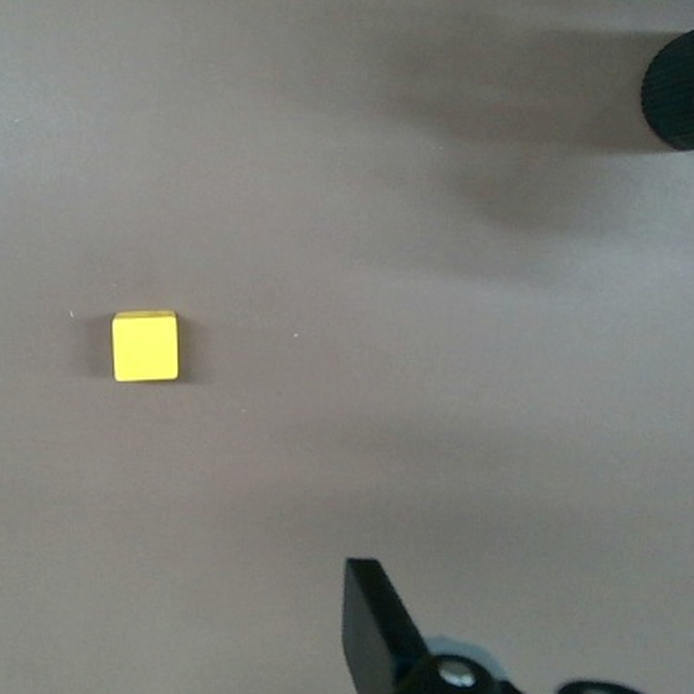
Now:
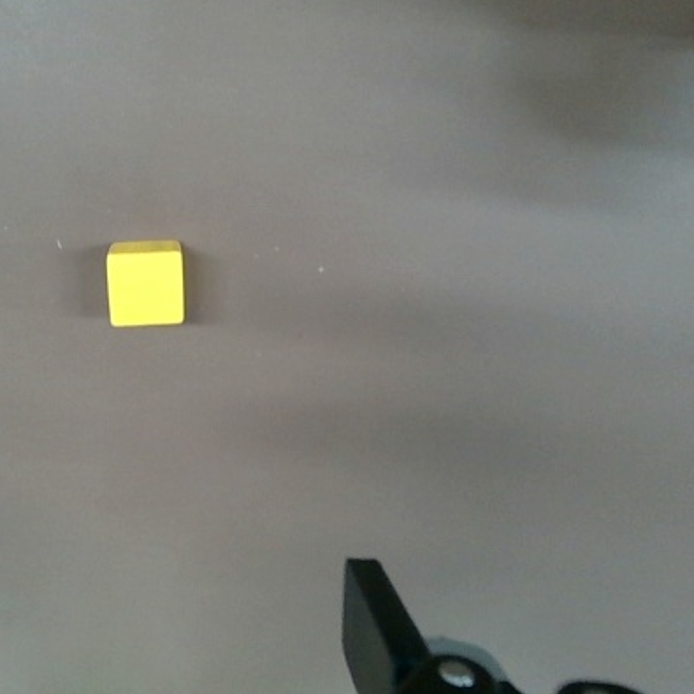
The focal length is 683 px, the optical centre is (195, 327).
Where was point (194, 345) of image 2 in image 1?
[187, 400]
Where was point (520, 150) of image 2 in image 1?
[459, 234]
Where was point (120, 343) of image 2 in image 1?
[122, 397]
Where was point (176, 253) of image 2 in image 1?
[171, 319]
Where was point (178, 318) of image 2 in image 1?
[173, 374]
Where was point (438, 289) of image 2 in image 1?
[397, 351]
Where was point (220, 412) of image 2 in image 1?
[210, 462]
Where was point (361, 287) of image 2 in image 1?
[330, 350]
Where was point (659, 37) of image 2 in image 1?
[563, 145]
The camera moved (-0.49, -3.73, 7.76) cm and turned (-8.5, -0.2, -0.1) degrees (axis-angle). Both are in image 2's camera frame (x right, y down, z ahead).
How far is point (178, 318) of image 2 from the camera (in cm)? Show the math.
In image 1: (173, 374)
Lens distortion: small
Corrected for the turn = (173, 374) rotated by (8.5, 0.2, 0.1) degrees = (175, 272)
Parallax in y = 272 − 318 = -46 px
Pixels from centre = 272 − 327 = -55 px
Depth = (focal length × move down − pixels from centre × move ahead) / parallax = (683 × (-3.73) − (-55) × 7.76) / (-46) = (-2547.59 − (-426.8)) / (-46) = -2120.79 / (-46) = 46.1 cm
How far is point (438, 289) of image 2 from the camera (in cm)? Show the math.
In image 1: (397, 351)
Lens distortion: small
Corrected for the turn = (397, 351) rotated by (8.5, 0.2, 0.1) degrees = (401, 250)
Parallax in y = 250 − 289 = -39 px
Pixels from centre = 250 − 327 = -77 px
Depth = (focal length × move down − pixels from centre × move ahead) / parallax = (683 × (-3.73) − (-77) × 7.76) / (-39) = (-2547.59 − (-597.52)) / (-39) = -1950.07 / (-39) = 50.0 cm
